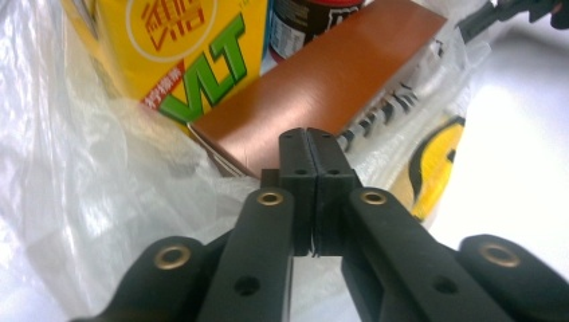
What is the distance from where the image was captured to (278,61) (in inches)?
8.98

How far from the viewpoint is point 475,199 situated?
0.621 ft

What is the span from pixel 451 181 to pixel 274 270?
0.182m

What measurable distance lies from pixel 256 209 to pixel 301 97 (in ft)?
0.278

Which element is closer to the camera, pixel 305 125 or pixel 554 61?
pixel 305 125

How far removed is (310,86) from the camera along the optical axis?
14.6cm

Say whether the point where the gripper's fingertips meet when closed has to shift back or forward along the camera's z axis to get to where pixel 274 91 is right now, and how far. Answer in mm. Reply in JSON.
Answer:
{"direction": "forward", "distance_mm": 33}

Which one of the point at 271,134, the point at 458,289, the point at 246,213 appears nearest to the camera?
the point at 458,289

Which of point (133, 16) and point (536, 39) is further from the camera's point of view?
point (536, 39)

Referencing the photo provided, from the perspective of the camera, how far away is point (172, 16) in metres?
0.096

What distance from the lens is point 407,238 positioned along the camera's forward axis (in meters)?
0.059

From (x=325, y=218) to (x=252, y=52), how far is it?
92mm

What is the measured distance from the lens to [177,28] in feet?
0.328

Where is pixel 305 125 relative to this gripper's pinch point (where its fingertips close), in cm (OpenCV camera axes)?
(0.5, -1.1, 2.4)

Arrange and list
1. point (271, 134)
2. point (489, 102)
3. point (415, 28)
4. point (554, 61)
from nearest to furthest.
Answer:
point (271, 134)
point (415, 28)
point (489, 102)
point (554, 61)

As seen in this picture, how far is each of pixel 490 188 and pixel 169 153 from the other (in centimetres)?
20.3

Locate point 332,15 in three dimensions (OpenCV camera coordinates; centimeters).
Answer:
(3.0, -9.4, 18.6)

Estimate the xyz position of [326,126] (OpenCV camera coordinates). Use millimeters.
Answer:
(19, -15, 130)

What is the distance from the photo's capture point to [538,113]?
0.245 meters

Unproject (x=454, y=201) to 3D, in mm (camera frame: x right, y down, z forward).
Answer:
(109, 26, 186)

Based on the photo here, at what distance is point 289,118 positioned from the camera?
13.3 cm

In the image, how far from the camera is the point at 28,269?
13.1cm

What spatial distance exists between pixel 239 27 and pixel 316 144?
0.207 feet

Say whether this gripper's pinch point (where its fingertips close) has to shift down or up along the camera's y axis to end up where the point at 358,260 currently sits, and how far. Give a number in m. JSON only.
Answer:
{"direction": "down", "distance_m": 0.028}

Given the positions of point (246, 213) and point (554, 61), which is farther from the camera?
point (554, 61)

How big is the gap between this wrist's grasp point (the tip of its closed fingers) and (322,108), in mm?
40

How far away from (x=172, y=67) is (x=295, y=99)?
0.057m
